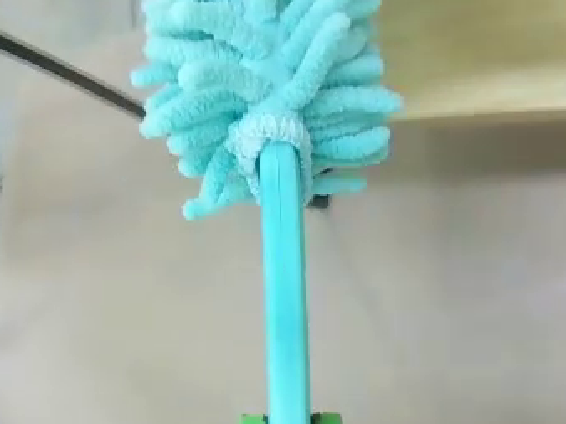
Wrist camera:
Q1. depth from camera for the teal fluffy duster at <265, 42>
A1. 15.1 cm

Q2. depth from camera for point <307, 15>
A2. 14.8 cm

Q3. depth from camera for point <444, 47>
A3. 27.8 cm

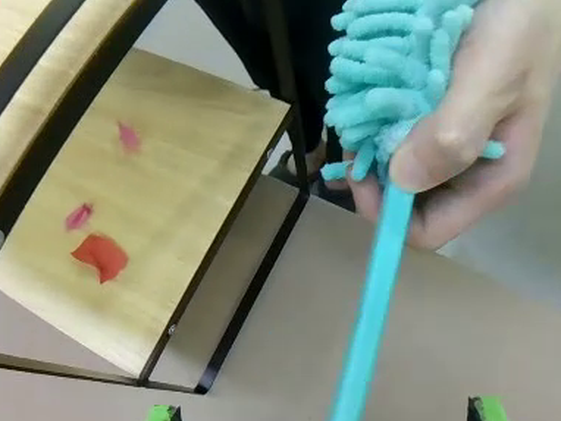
Q4. depth from camera for point <38, 302>
A4. 32.8 cm

Q5. depth from camera for point <554, 182>
A5. 131.2 cm

Q6. depth from camera for point <235, 107>
A6. 34.5 cm

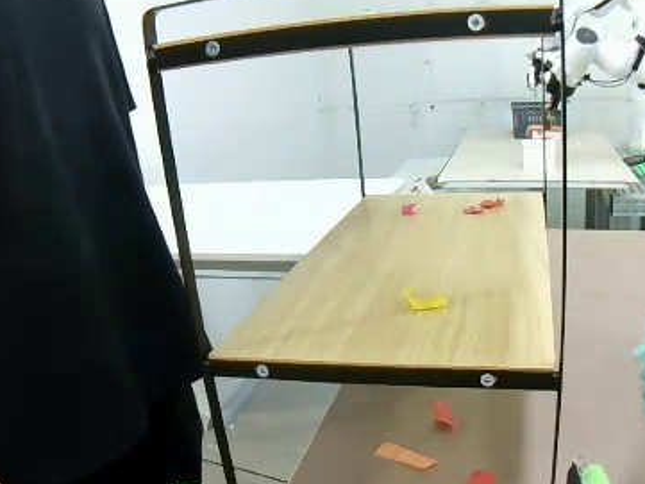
Q7. depth from camera for the shelf at <392, 290>
A7. 43.9 cm

Q8. depth from camera for point <292, 200>
A8. 150.1 cm

Q9. depth from camera for point <33, 279>
A9. 50.1 cm

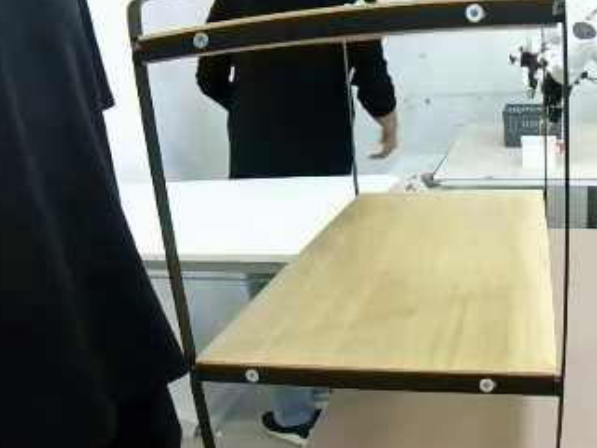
Q10. depth from camera for point <105, 382>
A10. 61.1 cm

Q11. depth from camera for point <8, 382>
A11. 51.6 cm

Q12. depth from camera for the shelf at <404, 281>
A12. 44.6 cm

